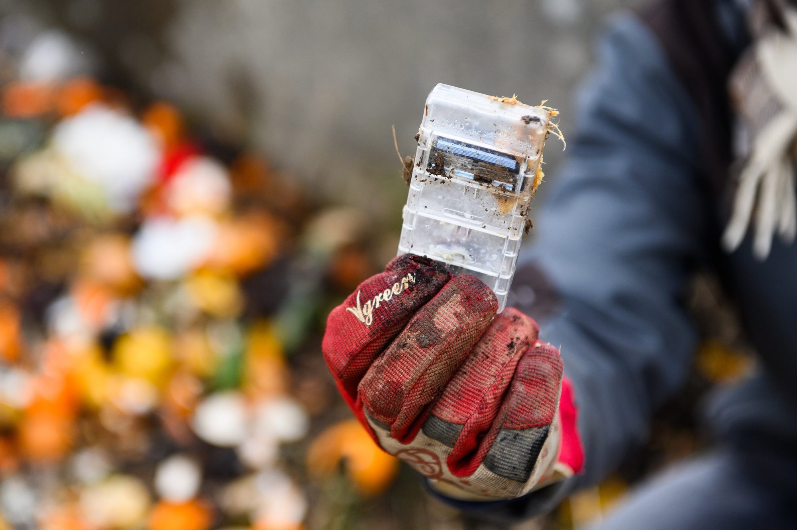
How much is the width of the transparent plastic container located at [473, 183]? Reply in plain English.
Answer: My estimate is 4.6 cm.
